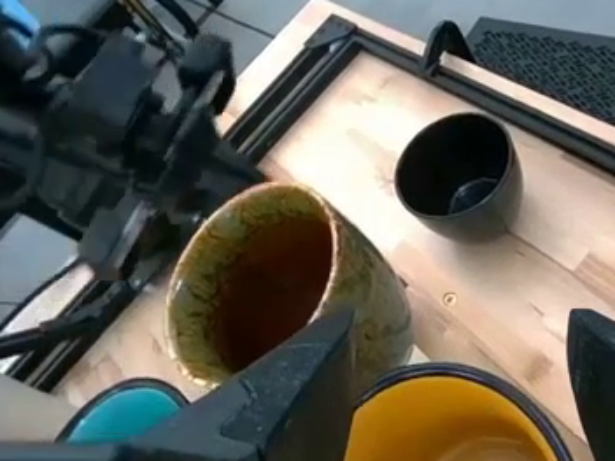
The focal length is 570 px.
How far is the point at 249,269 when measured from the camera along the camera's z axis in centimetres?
31.2

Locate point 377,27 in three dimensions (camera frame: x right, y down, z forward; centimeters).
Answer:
(9.3, -26.7, 74.1)

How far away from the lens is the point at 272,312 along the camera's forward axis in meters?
0.32

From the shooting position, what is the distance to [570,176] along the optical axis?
19.90 inches

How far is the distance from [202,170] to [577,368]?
343mm

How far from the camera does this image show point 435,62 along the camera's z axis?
0.63m

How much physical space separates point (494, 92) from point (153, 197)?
0.38 metres

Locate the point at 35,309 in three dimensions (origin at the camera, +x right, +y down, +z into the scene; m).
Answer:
(-0.353, 0.105, 0.822)

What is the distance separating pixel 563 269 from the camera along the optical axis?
470mm

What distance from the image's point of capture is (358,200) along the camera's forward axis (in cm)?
64.3

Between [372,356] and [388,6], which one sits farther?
[388,6]

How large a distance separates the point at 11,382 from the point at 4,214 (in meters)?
0.38

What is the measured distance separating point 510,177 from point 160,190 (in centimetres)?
27.2

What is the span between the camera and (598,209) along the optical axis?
1.560 ft

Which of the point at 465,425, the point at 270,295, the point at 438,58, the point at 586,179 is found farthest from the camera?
the point at 438,58

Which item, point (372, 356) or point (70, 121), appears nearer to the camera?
point (372, 356)

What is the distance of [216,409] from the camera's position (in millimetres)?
69

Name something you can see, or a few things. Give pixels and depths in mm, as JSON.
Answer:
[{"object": "brown mug", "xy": [274, 283], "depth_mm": 317}, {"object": "mustard-yellow mug", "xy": [456, 460], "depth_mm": 258}]
